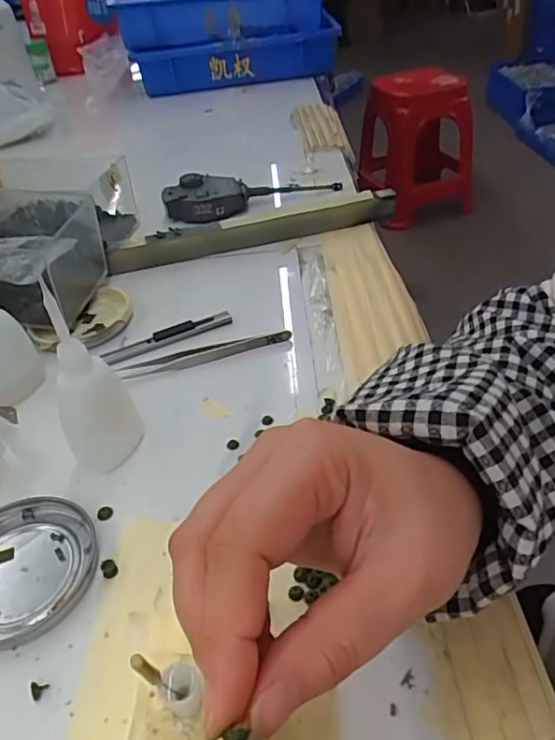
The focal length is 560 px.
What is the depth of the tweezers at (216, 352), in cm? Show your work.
Edges: (117, 374), (291, 338)
Physical size across the view ≈ 12.8 cm
Apparent size = sqrt((291 - 117)^2 + (374 - 338)^2) = 178 px
Depth = focal length * physical size / apparent size = 560 * 12.8 / 178 = 40.3 cm
